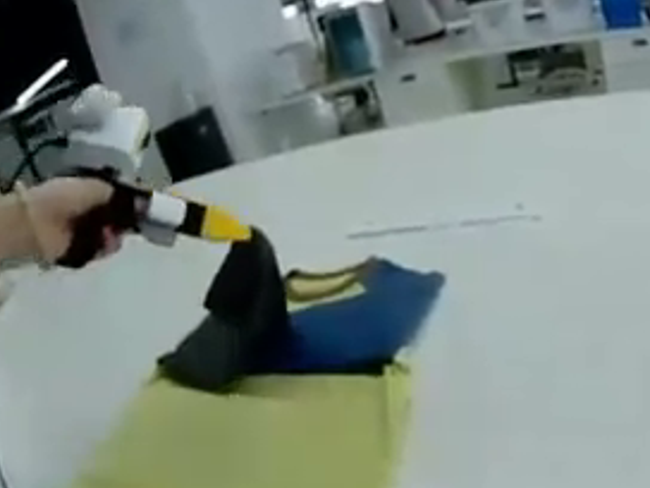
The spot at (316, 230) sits 84 centimetres from the camera.
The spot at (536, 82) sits 424 centimetres from the camera.
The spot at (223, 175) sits 152 centimetres from the camera.
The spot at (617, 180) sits 62 centimetres from the camera.
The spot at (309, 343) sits 53 centimetres from the camera.
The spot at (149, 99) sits 327 centimetres from the camera.
